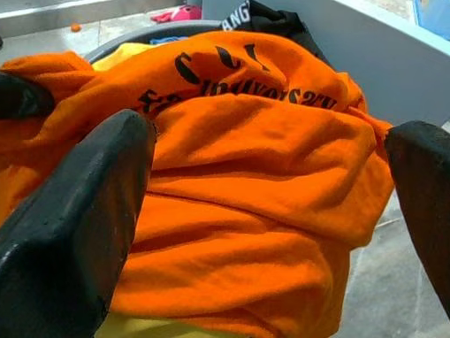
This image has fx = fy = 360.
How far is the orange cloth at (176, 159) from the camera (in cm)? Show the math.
Real size ≈ 17.5 cm
Endpoints: (151, 317), (196, 36)
Size in pixels = sqrt((196 - 151)^2 + (317 - 36)^2) = 285 px
Depth = focal length * real size / size in pixels = 360 * 17.5 / 285 = 22.1 cm
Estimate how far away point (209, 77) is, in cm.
24.1
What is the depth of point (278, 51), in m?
0.26
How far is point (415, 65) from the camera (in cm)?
40.1
